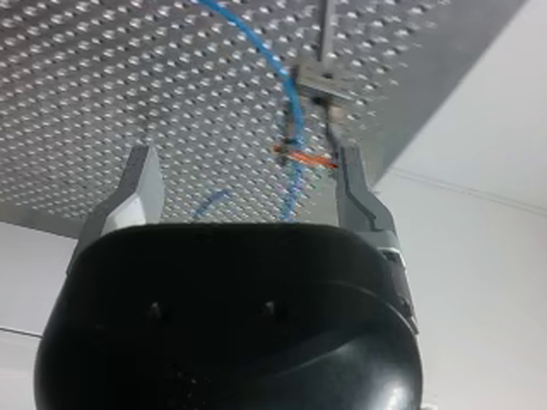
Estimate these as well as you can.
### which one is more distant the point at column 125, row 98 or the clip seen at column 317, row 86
the point at column 125, row 98

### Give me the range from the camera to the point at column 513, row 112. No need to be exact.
about 1364 millimetres

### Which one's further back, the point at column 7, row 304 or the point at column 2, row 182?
the point at column 7, row 304

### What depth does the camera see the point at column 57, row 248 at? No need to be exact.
about 1175 millimetres

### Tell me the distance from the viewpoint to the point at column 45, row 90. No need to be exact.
about 479 millimetres

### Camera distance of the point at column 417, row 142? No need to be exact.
about 1509 millimetres

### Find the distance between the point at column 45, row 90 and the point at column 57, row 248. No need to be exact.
about 774 millimetres

